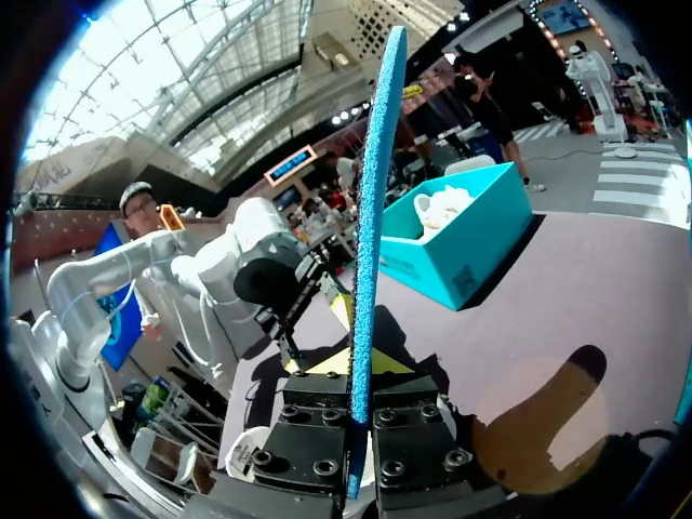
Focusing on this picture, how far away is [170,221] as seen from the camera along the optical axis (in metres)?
3.566

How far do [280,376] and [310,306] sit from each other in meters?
0.331

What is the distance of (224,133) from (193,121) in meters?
1.103

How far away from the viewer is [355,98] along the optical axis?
17.760ft

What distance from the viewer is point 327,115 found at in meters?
5.621

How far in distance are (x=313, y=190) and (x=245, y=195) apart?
2.216 metres

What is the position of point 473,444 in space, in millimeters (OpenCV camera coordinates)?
(120, 193, 166)

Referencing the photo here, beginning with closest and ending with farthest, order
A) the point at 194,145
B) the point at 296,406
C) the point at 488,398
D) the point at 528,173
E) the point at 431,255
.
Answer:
the point at 296,406 < the point at 488,398 < the point at 431,255 < the point at 528,173 < the point at 194,145

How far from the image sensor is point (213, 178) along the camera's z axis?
17.975ft

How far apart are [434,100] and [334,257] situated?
4715 mm

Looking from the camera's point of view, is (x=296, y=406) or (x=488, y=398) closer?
(x=296, y=406)

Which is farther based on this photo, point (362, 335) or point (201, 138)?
point (201, 138)

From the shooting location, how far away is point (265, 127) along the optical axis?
5161mm

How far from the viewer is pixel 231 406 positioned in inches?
20.08

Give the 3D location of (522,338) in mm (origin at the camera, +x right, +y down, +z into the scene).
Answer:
(214, 97, 235)

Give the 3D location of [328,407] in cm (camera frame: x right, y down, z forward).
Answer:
(-1.2, 5.2, 7.2)

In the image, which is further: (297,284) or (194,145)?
(194,145)

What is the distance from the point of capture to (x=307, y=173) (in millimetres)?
6172

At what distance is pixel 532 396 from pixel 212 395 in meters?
2.187

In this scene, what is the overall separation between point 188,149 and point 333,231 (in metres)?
4.988

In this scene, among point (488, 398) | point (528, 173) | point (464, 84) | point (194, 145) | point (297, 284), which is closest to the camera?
point (488, 398)

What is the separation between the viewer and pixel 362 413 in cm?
7.1

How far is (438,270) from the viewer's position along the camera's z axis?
333mm
